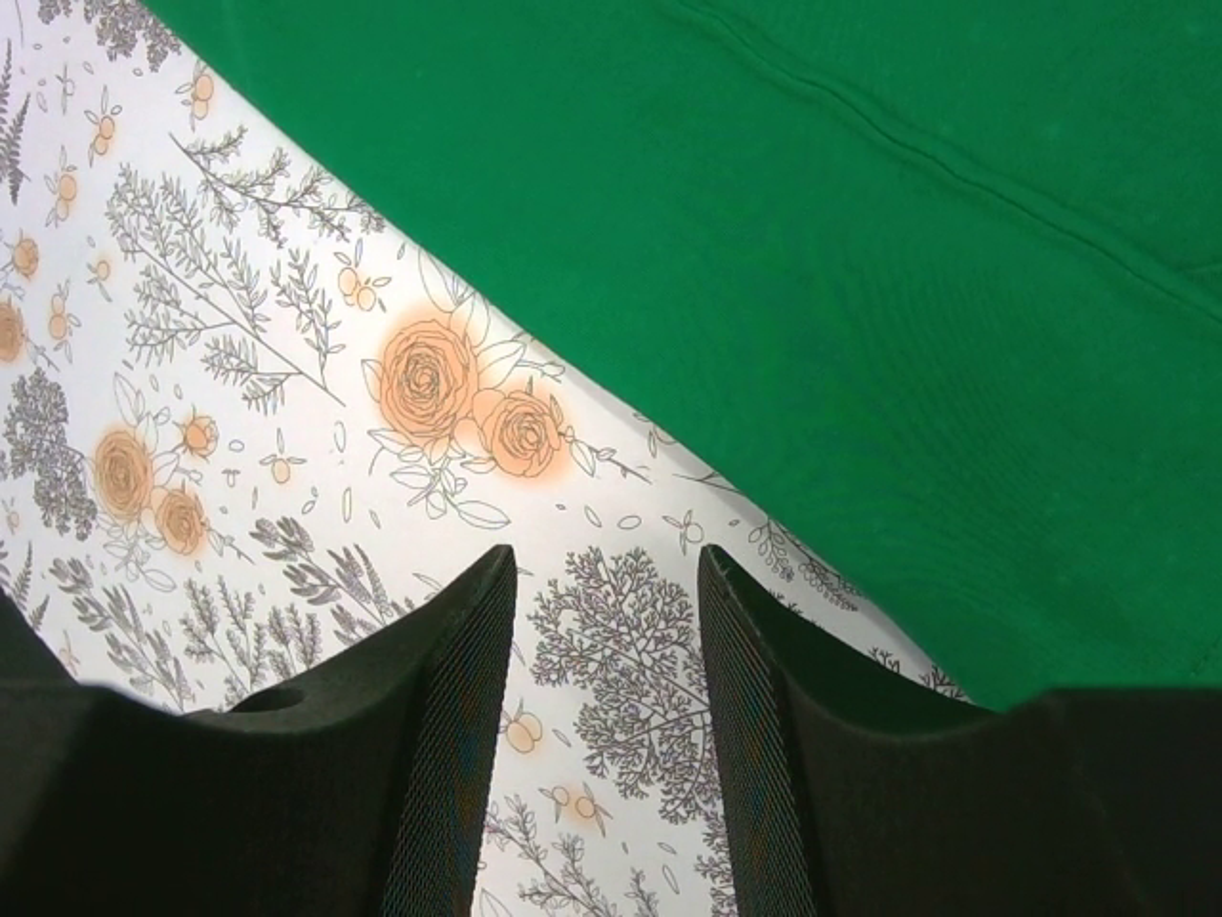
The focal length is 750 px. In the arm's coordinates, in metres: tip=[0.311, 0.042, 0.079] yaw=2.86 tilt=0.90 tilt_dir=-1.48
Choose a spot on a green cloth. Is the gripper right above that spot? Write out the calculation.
Green cloth: at (888, 249)
Going straight down, the gripper lands at: (709, 522)
Gap right in the image ≈ 0.048 m
Gap up in the image ≈ 0.069 m
Image right, in the arm's axes = (cos(yaw), sin(yaw)) = (cos(2.86), sin(2.86)) = (-0.961, 0.278)
Image up, in the arm's axes = (-sin(yaw), cos(yaw)) = (-0.278, -0.961)
Move = gap right * image right + gap up * image up = 0.048 * (-0.961, 0.278) + 0.069 * (-0.278, -0.961) = (-0.065, -0.053) m
New position = tip + move = (0.311, 0.042) + (-0.065, -0.053) = (0.246, -0.011) m
Length of the move = sqrt((-0.065)^2 + (-0.053)^2) = 0.084 m
Lined up (within 0.02 m)? 0.084 >= 0.02, so no
